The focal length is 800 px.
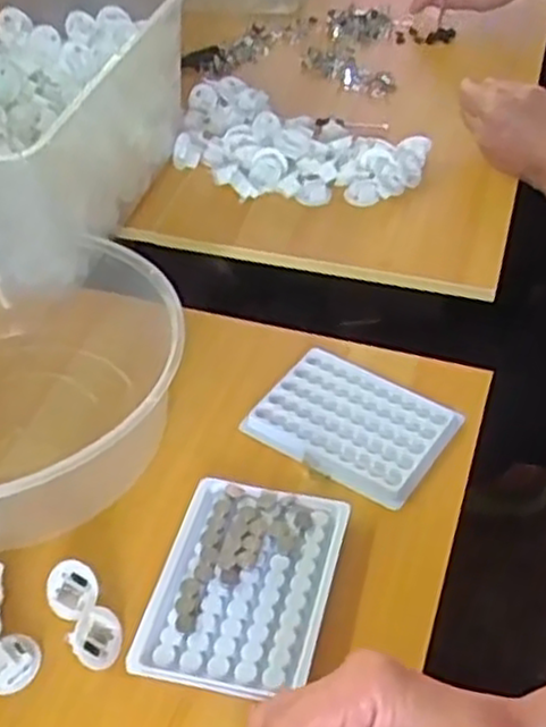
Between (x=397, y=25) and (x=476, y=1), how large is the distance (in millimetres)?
113

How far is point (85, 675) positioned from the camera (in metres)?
0.438

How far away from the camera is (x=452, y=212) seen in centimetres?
74.0

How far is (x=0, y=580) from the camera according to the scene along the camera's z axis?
0.470 m

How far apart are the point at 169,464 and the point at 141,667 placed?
14.9 cm

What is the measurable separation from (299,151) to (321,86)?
194 mm

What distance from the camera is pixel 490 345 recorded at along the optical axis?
0.847 m

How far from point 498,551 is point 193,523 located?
714mm

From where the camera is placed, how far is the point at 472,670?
958mm

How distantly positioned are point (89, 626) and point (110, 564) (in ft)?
0.212

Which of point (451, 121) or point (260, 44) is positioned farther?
point (260, 44)

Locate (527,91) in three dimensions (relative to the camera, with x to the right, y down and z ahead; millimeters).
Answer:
(233, -248, 736)

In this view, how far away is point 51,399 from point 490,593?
695 millimetres

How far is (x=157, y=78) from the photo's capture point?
76.9 cm

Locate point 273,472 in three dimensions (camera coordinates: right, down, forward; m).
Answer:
(0.000, 0.075, 0.546)

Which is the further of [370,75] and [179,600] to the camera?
[370,75]

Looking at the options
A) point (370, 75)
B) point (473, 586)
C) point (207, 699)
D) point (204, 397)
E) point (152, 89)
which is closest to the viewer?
point (207, 699)

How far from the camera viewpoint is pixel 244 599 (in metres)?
0.456

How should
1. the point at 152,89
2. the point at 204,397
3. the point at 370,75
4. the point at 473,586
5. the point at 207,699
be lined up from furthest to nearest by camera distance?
the point at 473,586
the point at 370,75
the point at 152,89
the point at 204,397
the point at 207,699

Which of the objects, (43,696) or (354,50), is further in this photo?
(354,50)

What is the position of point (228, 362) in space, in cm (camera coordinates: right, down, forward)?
(-3.2, 0.0, 60.0)

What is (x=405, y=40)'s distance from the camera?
0.971m

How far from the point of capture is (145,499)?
527 mm
